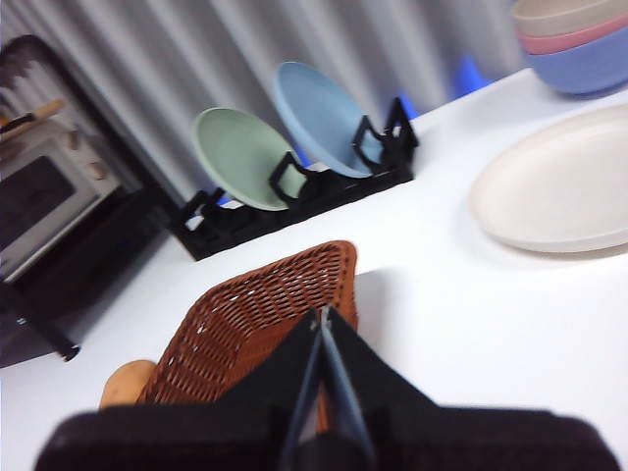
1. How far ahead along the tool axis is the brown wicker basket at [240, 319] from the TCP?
28.6 cm or so.
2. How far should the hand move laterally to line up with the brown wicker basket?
About 8.4 cm left, I think.
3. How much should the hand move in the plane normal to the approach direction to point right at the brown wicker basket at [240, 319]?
The gripper should go 8.4 cm left and 17.9 cm down.
